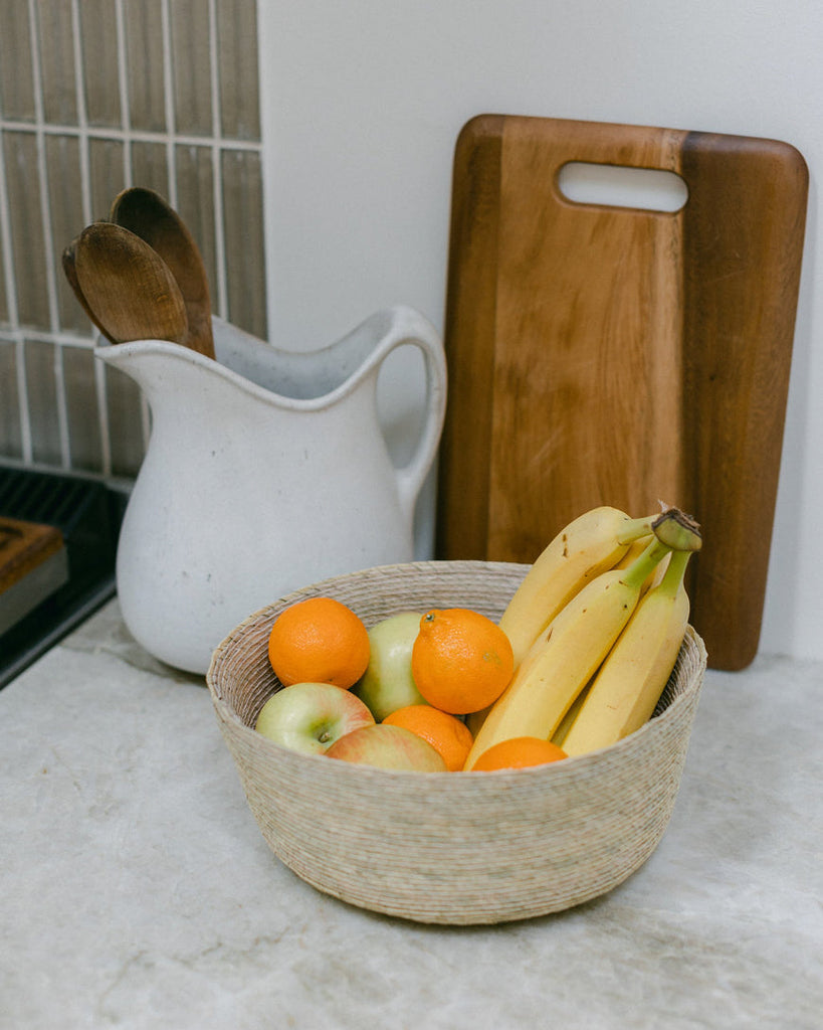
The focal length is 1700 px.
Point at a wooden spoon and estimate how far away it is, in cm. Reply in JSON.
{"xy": [173, 252], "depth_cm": 122.0}
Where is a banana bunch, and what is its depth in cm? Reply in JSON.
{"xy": [594, 632], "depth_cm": 104.2}
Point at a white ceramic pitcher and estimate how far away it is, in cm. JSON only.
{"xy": [261, 477], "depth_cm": 120.3}
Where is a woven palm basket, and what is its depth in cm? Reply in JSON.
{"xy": [449, 813], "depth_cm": 94.9}
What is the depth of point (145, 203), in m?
1.205
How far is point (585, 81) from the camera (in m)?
1.235
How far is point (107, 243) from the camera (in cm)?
110.7
